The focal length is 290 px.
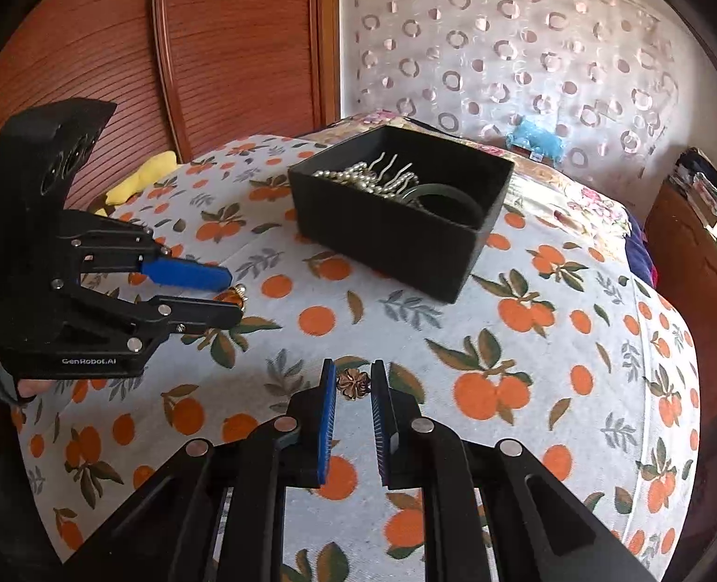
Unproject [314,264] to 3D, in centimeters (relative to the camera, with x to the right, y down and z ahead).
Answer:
(-3.0, -1.8, 19.6)

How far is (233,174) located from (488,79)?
1.879m

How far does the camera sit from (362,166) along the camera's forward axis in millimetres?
212

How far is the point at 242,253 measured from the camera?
8.09 inches

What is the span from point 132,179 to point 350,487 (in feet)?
2.340

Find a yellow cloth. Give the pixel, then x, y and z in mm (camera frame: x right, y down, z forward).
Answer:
(145,180), at (-482, -256, 486)

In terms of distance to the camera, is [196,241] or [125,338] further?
[196,241]

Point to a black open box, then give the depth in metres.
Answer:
[383, 245], 0.171 metres

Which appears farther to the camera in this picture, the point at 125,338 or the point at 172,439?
the point at 172,439

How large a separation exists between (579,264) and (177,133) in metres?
1.004

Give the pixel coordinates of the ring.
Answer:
(238, 292)

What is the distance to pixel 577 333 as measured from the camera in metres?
0.154

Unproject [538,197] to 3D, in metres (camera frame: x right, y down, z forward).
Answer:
(0.653, -0.344, 0.854)

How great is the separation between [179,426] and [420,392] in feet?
0.424

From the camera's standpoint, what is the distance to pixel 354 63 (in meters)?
1.680

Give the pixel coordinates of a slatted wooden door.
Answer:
[215, 54]

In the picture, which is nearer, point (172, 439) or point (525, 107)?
point (172, 439)

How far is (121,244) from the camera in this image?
126 millimetres

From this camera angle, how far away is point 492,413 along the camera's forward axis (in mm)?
126

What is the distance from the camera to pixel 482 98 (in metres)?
1.448

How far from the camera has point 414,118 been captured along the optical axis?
5.919 feet
